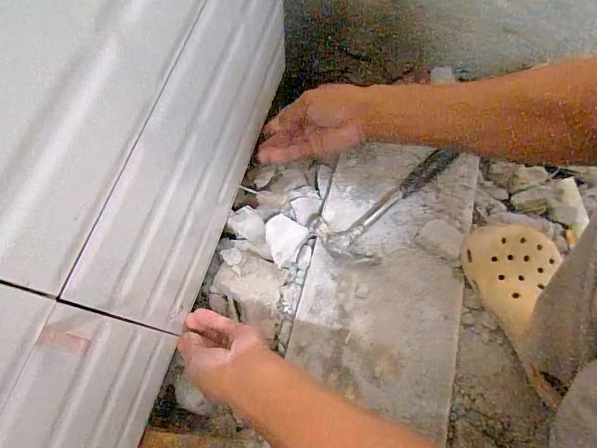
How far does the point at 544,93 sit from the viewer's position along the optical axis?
35.8 centimetres

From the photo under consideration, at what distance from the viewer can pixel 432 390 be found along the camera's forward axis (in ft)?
1.49

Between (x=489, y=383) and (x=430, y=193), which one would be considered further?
(x=430, y=193)

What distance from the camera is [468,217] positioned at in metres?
0.53

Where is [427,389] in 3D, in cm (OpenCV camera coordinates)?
(15.0, 19.4, 45.5)

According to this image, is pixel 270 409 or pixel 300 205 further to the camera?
pixel 300 205

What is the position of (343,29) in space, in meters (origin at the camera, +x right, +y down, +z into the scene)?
(0.066, -0.290, 0.603)

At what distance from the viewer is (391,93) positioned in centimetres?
43.3

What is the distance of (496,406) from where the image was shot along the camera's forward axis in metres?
0.46

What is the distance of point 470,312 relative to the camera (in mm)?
494

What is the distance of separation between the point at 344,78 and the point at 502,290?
42.1 cm

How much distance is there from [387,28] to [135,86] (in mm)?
465

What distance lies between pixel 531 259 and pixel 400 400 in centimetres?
22.3

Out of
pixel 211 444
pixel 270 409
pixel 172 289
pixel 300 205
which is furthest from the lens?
pixel 300 205

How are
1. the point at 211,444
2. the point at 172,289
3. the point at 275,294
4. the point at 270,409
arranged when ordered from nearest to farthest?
the point at 270,409 < the point at 172,289 < the point at 211,444 < the point at 275,294

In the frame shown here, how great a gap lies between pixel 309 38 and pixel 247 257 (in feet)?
1.17

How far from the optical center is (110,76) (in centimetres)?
20.0

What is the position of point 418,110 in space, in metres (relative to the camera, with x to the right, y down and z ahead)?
(0.126, -0.118, 0.422)

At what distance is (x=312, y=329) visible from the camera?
47.7cm

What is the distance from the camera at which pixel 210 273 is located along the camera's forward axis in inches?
20.80

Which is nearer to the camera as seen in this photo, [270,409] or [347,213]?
[270,409]

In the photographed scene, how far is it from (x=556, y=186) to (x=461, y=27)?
0.25 meters

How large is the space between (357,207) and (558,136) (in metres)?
0.24
